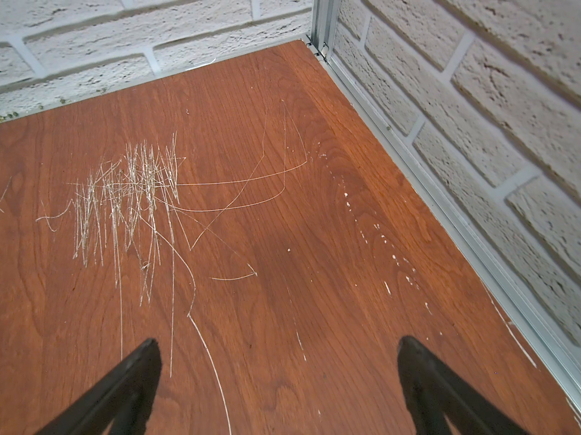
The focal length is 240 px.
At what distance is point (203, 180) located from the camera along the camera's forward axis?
27.8cm

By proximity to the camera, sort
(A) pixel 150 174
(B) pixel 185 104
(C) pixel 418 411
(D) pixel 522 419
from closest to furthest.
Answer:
(C) pixel 418 411 → (D) pixel 522 419 → (A) pixel 150 174 → (B) pixel 185 104

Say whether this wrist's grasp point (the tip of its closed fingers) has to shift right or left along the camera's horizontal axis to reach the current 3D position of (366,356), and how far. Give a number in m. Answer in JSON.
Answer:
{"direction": "right", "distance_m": 0.064}

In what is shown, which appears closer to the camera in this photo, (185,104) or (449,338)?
(449,338)

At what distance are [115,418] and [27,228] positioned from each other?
0.965 feet

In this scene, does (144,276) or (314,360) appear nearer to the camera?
(314,360)

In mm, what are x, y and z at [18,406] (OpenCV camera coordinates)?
(-212, 138, 185)

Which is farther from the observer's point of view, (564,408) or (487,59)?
(487,59)

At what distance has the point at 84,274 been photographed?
0.23m

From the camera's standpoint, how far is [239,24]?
1.243ft

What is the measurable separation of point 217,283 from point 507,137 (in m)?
0.29

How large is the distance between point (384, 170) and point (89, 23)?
41.1 centimetres

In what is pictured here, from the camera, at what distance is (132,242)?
0.24 meters

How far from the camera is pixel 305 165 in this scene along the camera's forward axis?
0.944 feet

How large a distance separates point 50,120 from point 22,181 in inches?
3.65

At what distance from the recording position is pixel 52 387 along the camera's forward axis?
0.625ft

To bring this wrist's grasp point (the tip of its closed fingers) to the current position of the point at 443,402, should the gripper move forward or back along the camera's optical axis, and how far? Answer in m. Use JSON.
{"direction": "back", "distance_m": 0.023}

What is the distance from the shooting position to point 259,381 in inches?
7.64

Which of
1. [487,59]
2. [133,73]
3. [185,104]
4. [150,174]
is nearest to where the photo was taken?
[487,59]

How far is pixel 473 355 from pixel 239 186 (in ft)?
0.85

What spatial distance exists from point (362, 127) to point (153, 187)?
0.26m

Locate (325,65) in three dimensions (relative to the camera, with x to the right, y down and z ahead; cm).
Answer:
(5.4, -22.3, 38.2)

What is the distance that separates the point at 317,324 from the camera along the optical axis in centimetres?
21.2

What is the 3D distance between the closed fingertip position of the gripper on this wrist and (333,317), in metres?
0.13

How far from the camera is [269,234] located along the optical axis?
0.25m

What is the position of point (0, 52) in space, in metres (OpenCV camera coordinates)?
(-0.358, -0.191, 0.287)

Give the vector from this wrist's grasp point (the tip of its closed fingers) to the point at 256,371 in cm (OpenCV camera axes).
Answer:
(-2.5, 6.6, 10.1)
